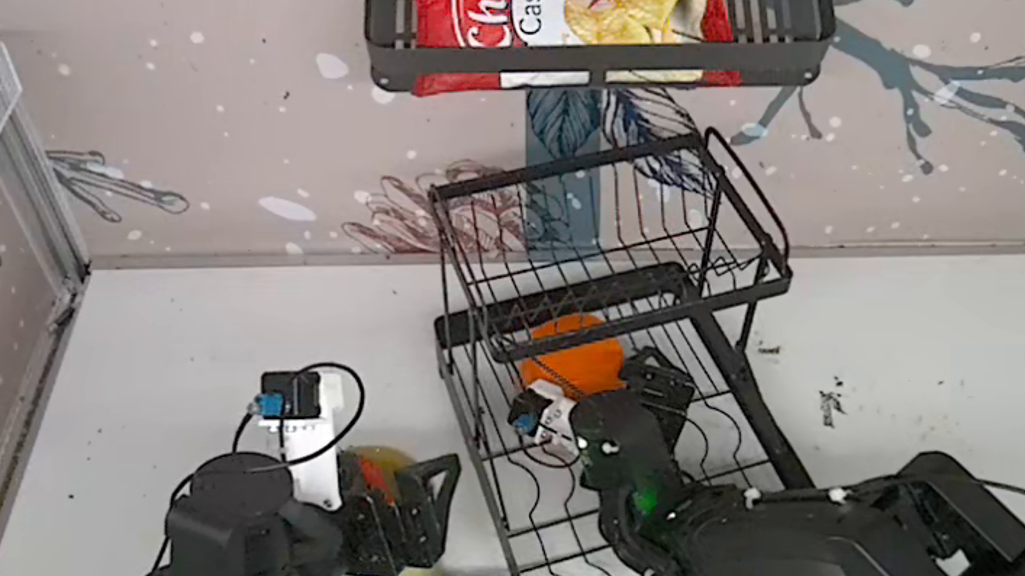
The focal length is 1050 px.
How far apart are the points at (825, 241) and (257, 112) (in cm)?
67.8
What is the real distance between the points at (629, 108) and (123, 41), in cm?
52.6
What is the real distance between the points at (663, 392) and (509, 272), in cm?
17.4
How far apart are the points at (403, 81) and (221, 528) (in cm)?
50.2
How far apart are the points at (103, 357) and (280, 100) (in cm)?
33.9
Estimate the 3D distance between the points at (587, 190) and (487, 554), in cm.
44.0
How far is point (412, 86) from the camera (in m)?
0.92
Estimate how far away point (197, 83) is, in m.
1.10
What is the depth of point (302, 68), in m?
1.09
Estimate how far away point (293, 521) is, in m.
0.59
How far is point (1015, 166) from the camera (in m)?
1.19
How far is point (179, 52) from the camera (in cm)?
107.5
